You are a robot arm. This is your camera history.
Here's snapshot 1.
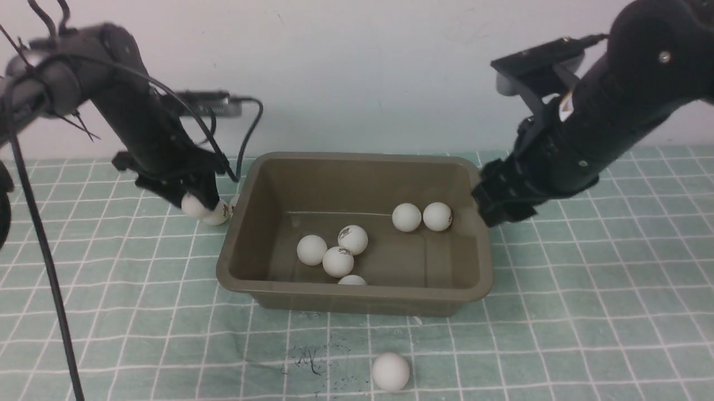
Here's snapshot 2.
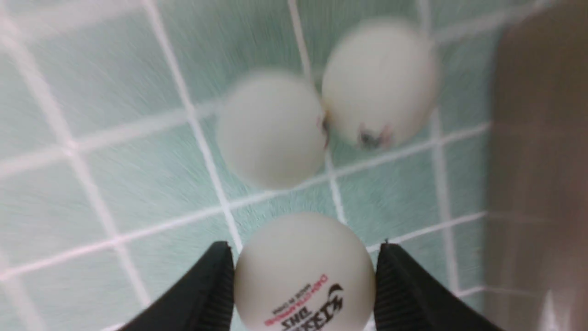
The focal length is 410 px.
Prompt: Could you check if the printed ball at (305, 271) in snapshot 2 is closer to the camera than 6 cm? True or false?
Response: false

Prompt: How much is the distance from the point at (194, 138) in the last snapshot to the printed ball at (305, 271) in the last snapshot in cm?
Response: 8.3 cm

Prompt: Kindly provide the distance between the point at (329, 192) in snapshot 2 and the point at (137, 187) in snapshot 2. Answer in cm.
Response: 7.8 cm

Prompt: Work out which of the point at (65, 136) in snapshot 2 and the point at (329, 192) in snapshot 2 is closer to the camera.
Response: the point at (65, 136) in snapshot 2

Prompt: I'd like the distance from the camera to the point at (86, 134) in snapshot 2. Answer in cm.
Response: 15.4 cm

